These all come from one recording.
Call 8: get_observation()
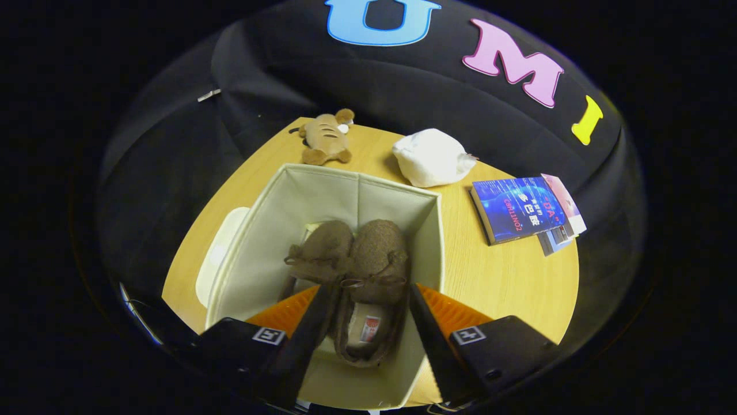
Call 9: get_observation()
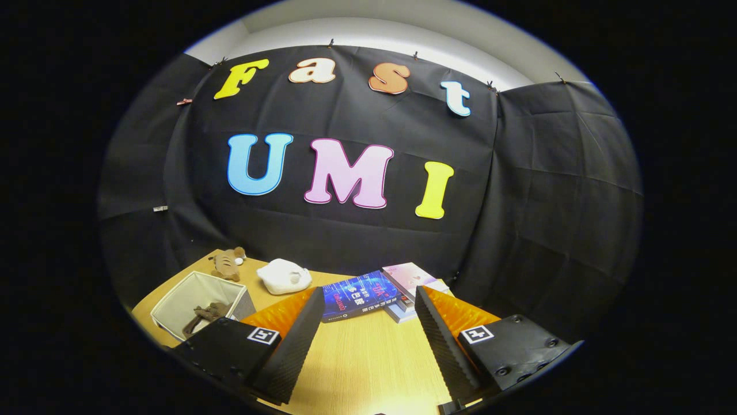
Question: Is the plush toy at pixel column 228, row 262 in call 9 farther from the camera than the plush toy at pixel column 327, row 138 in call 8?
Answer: yes

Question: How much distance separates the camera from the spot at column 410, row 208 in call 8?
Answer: 0.221 m

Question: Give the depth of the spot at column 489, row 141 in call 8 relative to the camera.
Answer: 0.543 m

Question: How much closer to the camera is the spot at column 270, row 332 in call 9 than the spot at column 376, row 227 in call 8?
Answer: 0.177 m

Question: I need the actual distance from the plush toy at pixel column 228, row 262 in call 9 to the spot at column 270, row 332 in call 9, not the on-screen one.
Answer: 0.799 m

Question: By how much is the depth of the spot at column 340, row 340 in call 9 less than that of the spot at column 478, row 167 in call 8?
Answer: 0.102 m

